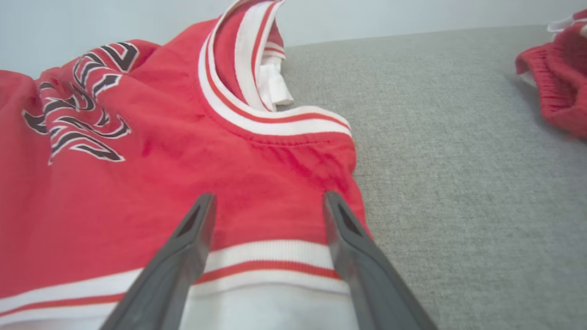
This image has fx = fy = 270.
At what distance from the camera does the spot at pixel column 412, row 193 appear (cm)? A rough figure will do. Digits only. 13
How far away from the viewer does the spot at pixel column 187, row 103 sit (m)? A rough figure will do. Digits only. 0.17
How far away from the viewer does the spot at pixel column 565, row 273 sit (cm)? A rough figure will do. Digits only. 10
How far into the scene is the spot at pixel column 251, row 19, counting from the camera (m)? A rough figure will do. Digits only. 0.20
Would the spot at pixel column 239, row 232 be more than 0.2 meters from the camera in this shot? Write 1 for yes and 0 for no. 0
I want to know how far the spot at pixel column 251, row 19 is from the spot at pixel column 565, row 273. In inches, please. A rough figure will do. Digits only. 9
